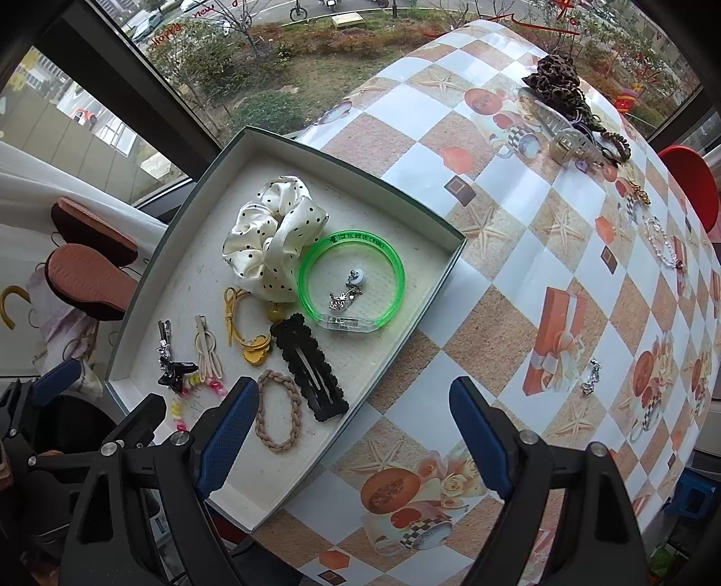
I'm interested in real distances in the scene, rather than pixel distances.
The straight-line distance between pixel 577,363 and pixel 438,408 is 140 mm.
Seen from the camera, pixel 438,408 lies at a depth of 198 mm.
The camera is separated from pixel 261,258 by 175 mm.
